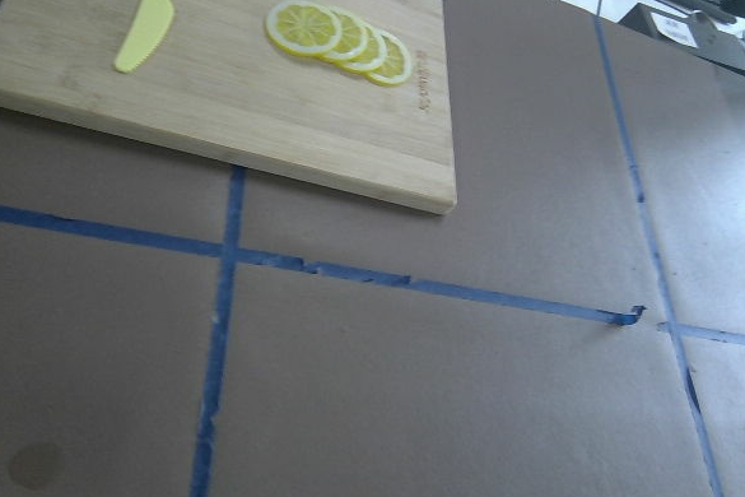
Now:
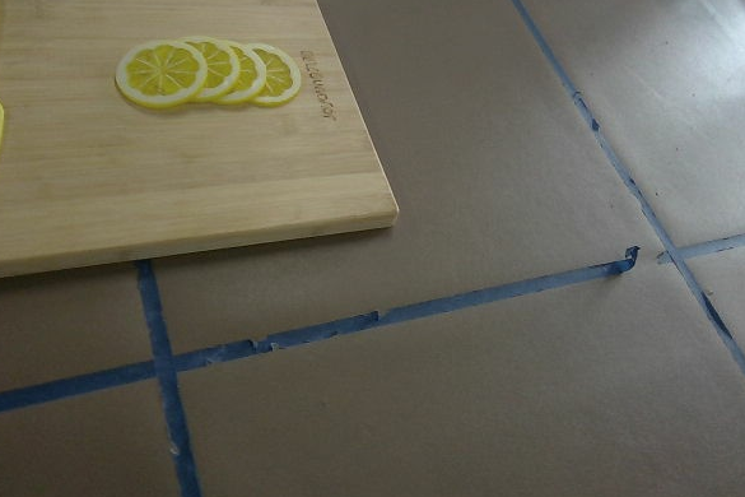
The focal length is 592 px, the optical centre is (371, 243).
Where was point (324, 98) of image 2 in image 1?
[424, 93]
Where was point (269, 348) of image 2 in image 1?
[314, 271]
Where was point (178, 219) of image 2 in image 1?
[280, 144]
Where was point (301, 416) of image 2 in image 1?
[326, 331]
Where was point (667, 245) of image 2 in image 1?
[670, 318]
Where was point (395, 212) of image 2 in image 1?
[452, 203]
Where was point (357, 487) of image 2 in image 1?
[352, 402]
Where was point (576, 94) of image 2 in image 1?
[633, 167]
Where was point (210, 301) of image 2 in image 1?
[283, 218]
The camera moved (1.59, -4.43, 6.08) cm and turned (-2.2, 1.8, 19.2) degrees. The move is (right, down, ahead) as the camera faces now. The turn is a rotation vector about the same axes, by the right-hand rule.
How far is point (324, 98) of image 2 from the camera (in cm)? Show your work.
Same point in image 1: (424, 93)
Lens distortion: small
Corrected for the turn = (424, 93) rotated by (2.2, -1.8, -19.2) degrees = (350, 63)
Parallax in y = 63 − 98 = -35 px
Pixels from centre = 63 − 243 = -180 px
Depth = (focal length × move down − pixels from centre × move ahead) ÷ parallax = (592 × (-4.43) − (-180) × 6.08) ÷ (-35) = (-2622.56 − (-1094.4)) ÷ (-35) = -1528.16 ÷ (-35) = 43.7 cm
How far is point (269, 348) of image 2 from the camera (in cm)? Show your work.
Same point in image 1: (314, 271)
Lens distortion: small
Corrected for the turn = (314, 271) rotated by (2.2, -1.8, -19.2) degrees = (304, 269)
Parallax in y = 269 − 348 = -79 px
Pixels from centre = 269 − 243 = 26 px
Depth = (focal length × move down − pixels from centre × move ahead) ÷ parallax = (592 × (-4.43) − 26 × 6.08) ÷ (-79) = (-2622.56 − 158.08) ÷ (-79) = -2780.64 ÷ (-79) = 35.2 cm
